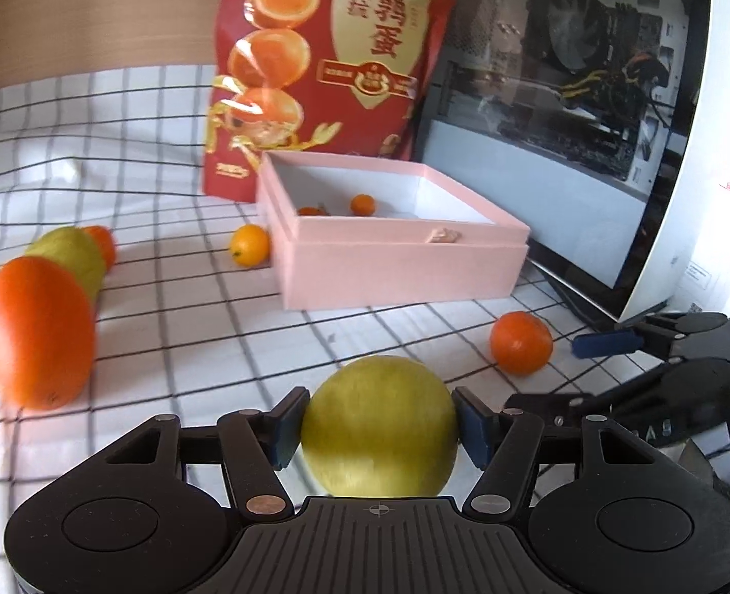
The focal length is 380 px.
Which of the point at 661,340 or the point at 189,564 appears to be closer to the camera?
the point at 189,564

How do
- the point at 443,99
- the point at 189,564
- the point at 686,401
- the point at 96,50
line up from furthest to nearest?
the point at 443,99 > the point at 96,50 > the point at 686,401 > the point at 189,564

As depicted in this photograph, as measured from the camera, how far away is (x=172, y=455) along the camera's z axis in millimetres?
72

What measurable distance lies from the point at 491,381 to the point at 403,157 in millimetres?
325

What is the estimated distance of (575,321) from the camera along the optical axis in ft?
1.037

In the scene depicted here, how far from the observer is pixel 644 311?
0.307 meters

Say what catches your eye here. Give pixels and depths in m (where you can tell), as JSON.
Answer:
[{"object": "yellow-green round fruit", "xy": [379, 424], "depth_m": 0.115}, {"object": "small orange", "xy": [103, 241]}, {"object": "open pink box", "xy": [402, 266], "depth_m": 0.269}, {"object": "green fruit", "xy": [71, 259], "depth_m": 0.181}, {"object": "white checked cloth", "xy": [173, 323], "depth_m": 0.224}, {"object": "small yellow-orange fruit", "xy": [249, 244], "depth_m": 0.284}]

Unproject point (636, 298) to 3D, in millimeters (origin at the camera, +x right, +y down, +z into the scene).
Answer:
(233, 0, 269)

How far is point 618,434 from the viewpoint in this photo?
0.244 ft

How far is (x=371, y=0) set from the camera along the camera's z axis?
33.1 cm

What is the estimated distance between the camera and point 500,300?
12.78 inches

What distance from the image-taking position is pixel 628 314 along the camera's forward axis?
0.280 metres

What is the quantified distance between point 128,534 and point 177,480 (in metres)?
0.018

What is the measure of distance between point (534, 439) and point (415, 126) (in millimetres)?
448

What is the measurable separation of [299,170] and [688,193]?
389 millimetres

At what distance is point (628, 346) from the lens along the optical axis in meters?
0.214

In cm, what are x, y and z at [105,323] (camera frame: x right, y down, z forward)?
(-17.1, 1.6, 20.9)

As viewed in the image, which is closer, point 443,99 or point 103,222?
point 103,222
